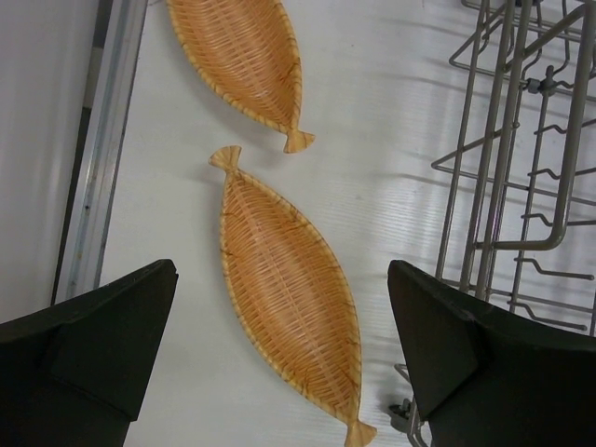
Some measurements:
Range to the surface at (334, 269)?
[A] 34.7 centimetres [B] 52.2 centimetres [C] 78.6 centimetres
[A] 34.7 centimetres
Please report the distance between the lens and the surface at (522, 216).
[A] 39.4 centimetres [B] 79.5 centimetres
[A] 39.4 centimetres
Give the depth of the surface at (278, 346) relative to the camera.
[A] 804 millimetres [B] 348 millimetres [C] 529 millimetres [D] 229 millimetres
[B] 348 millimetres
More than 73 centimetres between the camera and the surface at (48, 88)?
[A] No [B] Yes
[A] No
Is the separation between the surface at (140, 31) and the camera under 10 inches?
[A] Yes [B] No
[B] No
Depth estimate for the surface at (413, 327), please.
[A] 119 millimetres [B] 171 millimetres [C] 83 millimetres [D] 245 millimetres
[A] 119 millimetres
